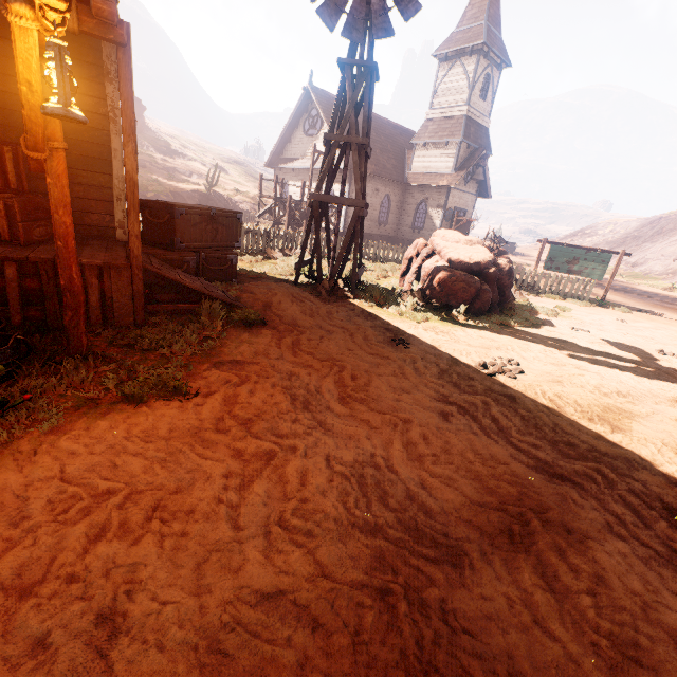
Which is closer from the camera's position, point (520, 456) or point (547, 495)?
point (547, 495)

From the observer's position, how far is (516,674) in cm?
173

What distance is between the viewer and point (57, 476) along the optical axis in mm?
2432

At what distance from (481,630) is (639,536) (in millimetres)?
1795

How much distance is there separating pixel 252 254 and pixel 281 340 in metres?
9.77

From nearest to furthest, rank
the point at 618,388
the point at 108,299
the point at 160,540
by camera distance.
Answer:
the point at 160,540 < the point at 108,299 < the point at 618,388

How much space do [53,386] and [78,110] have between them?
249 cm

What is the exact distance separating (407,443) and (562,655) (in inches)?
70.8

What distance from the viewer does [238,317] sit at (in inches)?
227

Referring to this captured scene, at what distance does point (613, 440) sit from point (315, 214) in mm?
7511

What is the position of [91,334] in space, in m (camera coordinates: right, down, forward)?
(-3.35, -0.05, 4.59)

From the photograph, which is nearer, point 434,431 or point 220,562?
point 220,562

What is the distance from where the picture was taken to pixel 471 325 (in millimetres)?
8188

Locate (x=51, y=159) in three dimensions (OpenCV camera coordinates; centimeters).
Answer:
(-269, -168, 317)

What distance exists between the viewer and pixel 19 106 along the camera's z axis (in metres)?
4.88

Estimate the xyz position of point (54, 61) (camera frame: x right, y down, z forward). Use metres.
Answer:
(-1.70, -1.66, 2.03)

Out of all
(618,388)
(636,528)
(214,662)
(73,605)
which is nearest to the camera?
(214,662)

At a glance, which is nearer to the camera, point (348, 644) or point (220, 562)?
point (348, 644)

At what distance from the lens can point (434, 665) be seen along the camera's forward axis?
171 centimetres

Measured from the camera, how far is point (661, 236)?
4681 cm

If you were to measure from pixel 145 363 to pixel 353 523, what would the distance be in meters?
3.15

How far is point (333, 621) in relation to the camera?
1829 millimetres

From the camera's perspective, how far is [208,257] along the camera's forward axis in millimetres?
7684
